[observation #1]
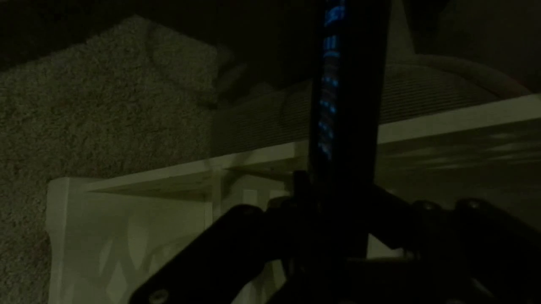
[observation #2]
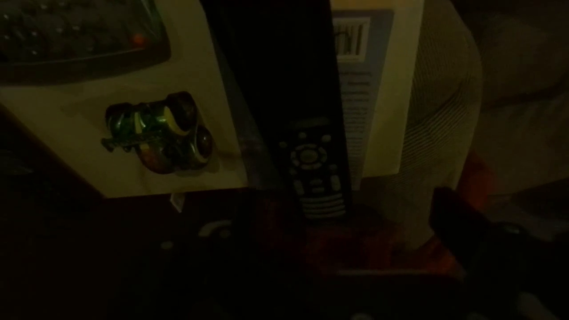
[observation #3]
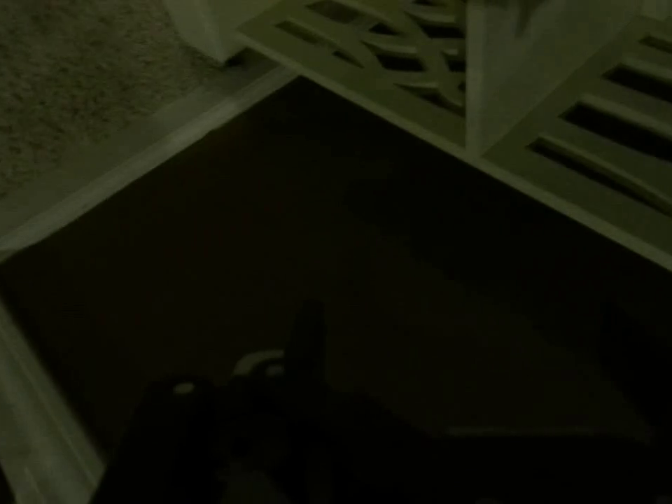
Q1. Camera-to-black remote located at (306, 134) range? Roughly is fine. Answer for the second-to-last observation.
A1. 213 mm.

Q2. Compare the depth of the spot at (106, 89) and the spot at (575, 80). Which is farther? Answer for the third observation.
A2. The spot at (106, 89).

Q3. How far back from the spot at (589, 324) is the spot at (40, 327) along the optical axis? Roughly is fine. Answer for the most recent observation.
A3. 95 mm.

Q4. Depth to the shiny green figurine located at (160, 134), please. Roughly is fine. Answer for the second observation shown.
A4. 237 mm.

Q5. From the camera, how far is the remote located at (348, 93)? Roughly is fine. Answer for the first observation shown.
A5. 116 mm.

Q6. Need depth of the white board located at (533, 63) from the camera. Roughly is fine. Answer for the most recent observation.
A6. 370 mm.

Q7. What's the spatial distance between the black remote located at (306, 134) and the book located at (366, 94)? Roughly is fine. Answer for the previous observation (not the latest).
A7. 50 mm.

